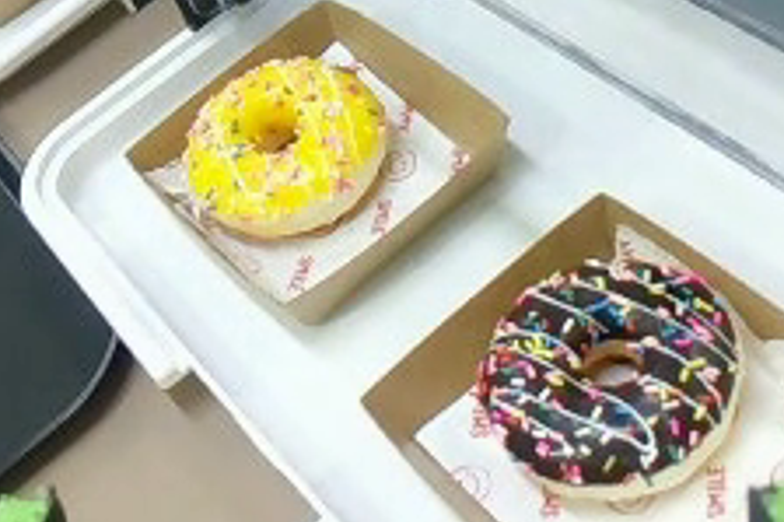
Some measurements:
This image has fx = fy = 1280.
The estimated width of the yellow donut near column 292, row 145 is 0.086 m.
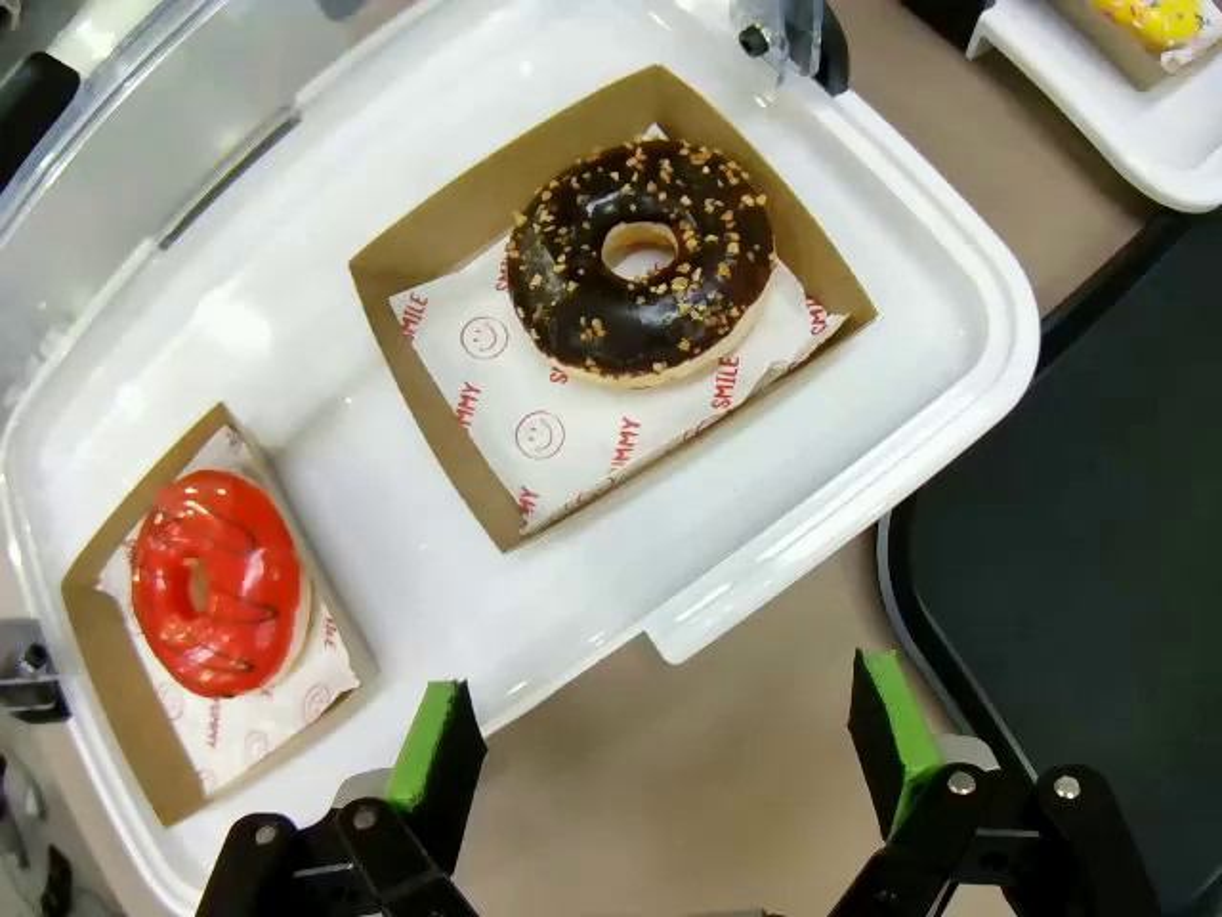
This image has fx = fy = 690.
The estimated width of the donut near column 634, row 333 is 0.090 m.
